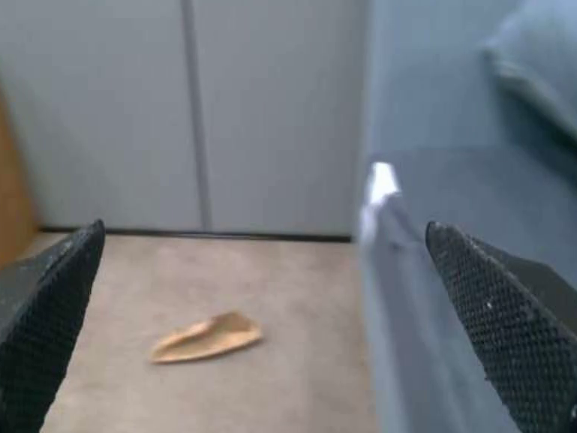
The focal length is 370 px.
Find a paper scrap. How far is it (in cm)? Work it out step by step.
Position in the image: (206, 337)
Opposite edges: (151, 355), (256, 323)
Span in pixels = √((256 − 151)² + (355 − 323)²) = 110 px
Real span ≈ 23.2 cm
Distance = focal length × real span ÷ span in pixels = 370 × 23.2 ÷ 110 = 78.0 cm
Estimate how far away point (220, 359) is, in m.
0.76
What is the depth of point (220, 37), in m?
0.83
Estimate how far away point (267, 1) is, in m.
0.78
